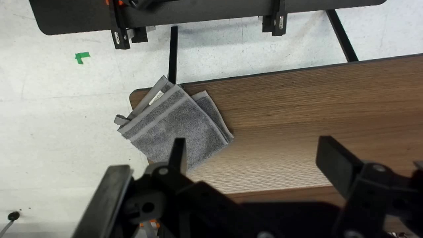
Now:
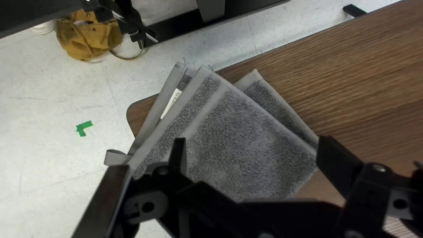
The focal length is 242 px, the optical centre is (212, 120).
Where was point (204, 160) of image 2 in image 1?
[168, 131]
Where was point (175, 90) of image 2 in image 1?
[159, 91]
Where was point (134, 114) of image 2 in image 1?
[134, 98]
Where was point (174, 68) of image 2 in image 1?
[160, 80]
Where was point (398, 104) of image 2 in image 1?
[276, 123]
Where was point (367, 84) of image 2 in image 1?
[263, 109]
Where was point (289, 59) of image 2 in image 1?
[225, 88]
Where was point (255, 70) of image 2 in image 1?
[205, 91]
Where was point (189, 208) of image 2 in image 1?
on the gripper
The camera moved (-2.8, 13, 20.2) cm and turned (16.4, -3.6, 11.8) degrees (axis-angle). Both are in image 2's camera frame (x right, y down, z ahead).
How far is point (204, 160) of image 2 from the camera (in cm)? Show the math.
Match in image 1: (168, 131)
Lens distortion: small
Without the rotation = (168, 131) rotated by (-16.4, 3.6, -11.8) degrees = (192, 210)
Shift in y = 210 - 160 = 50 px
Pixels from centre = 210 - 120 = 90 px
Depth = (focal length * move down - pixels from centre * move ahead) / shift = (242 * 13 - 90 * 20.2) / 50 = (3146 - 1818) / 50 = 1328 / 50 = 26.6 cm
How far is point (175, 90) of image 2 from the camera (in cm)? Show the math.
Match in image 1: (159, 91)
Lens distortion: small
Without the rotation = (159, 91) rotated by (-16.4, 3.6, -11.8) degrees = (177, 170)
Shift in y = 170 - 90 = 80 px
Pixels from centre = 170 - 120 = 50 px
Depth = (focal length * move down - pixels from centre * move ahead) / shift = (242 * 13 - 50 * 20.2) / 80 = (3146 - 1010) / 80 = 2136 / 80 = 26.7 cm
